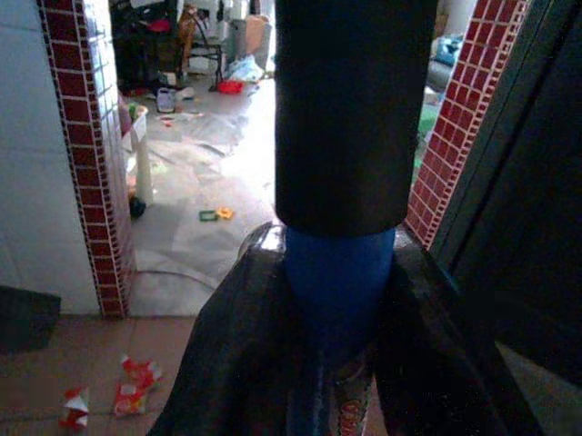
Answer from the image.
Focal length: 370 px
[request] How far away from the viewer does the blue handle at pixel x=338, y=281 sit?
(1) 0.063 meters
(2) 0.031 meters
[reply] (1) 0.063 meters
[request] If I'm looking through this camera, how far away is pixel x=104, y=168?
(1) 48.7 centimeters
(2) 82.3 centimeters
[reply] (2) 82.3 centimeters
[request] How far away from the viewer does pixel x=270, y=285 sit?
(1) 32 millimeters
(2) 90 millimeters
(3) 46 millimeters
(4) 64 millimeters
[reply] (4) 64 millimeters
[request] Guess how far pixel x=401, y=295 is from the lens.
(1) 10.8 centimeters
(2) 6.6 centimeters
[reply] (2) 6.6 centimeters
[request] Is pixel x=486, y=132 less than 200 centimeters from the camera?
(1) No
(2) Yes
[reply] (2) Yes
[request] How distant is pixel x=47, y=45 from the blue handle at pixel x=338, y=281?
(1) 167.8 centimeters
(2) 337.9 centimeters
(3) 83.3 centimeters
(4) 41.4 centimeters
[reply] (3) 83.3 centimeters
